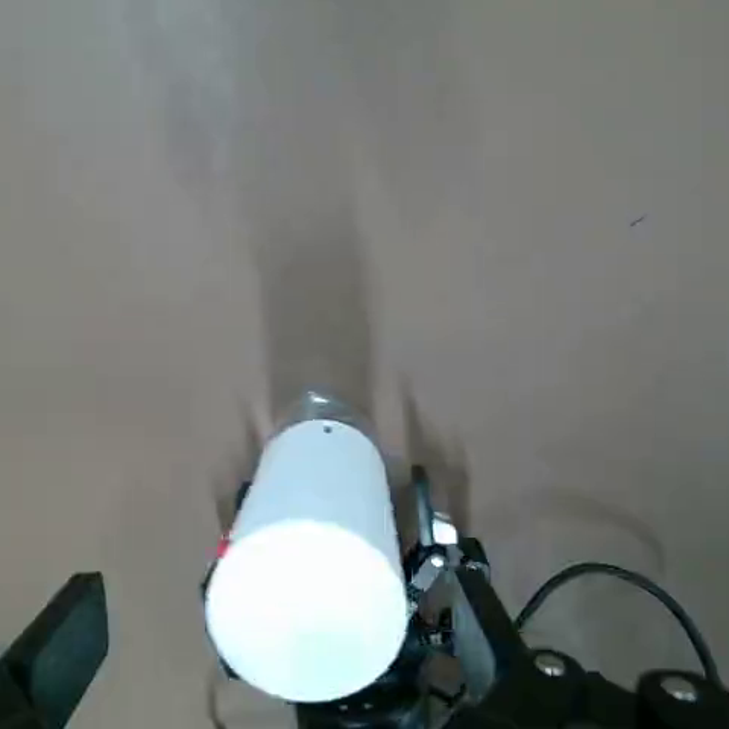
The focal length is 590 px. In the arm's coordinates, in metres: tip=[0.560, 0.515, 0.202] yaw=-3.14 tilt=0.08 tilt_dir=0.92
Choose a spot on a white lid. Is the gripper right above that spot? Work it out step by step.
White lid: pixel (310, 579)
Going straight down, the gripper lands at: (286, 561)
Gap right in the picture ≈ 0.006 m
Gap up in the picture ≈ -0.005 m
Picture right, in the arm's axes = (cos(yaw), sin(yaw)) = (cos(-3.14), sin(-3.14)) = (-1.000, -0.002)
Picture up, in the arm's axes = (-sin(yaw), cos(yaw)) = (0.002, -1.000)
Move = gap right × picture right + gap up × picture up = 0.006 × (-1.000, -0.002) + (-0.005) × (0.002, -1.000) = (-0.006, 0.005) m
New position = tip + move = (0.560, 0.515) + (-0.006, 0.005) = (0.554, 0.520) m
Distance to move = √((-0.006)² + 0.005²) = 0.008 m
Lined up (within 0.02 m)? 0.008 < 0.02, so yes
